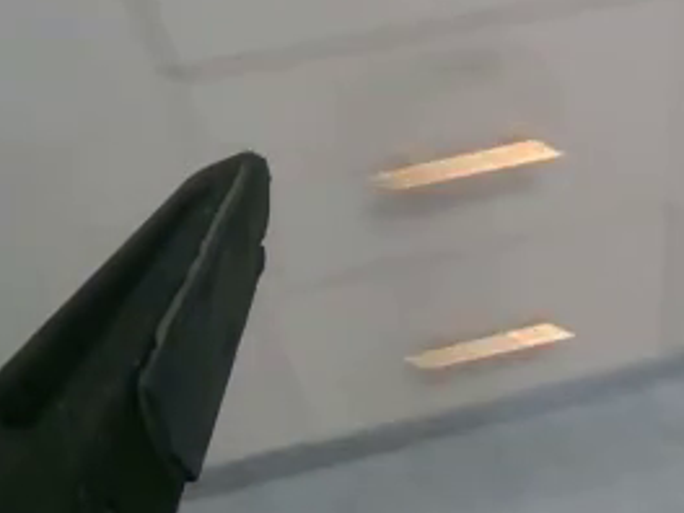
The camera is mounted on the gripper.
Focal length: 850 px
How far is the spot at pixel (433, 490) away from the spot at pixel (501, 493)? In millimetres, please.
75 millimetres.
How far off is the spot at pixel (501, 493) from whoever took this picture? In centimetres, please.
93.7 centimetres.
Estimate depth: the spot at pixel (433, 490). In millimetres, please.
958 millimetres.
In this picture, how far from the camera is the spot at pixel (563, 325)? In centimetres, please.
87.2 centimetres.
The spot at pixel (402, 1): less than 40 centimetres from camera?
No.
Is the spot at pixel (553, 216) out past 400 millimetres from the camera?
Yes.
